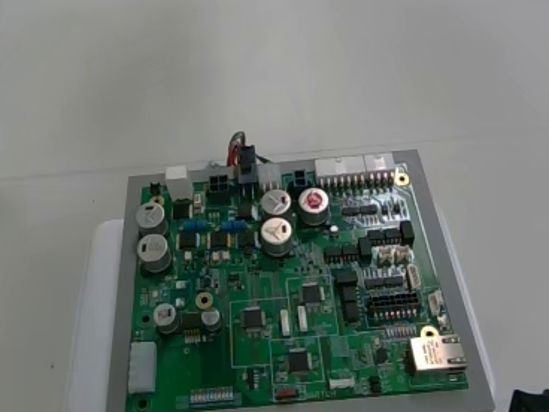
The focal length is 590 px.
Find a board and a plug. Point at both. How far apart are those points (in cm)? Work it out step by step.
Board: pixel (293, 293), depth ≈ 32.5 cm
Plug: pixel (245, 161), depth ≈ 36.8 cm
Gap in the image plane ≈ 7.5 cm
Depth gap = 36.8 - 32.5 = 4.3 cm
Total distance = sqrt(gap in the image plane^2 + depth gap^2) = sqrt(7.5^2 + 4.3^2) = 8.6 cm
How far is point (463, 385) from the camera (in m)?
0.285
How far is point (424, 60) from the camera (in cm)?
65.0
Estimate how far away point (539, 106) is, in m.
0.594
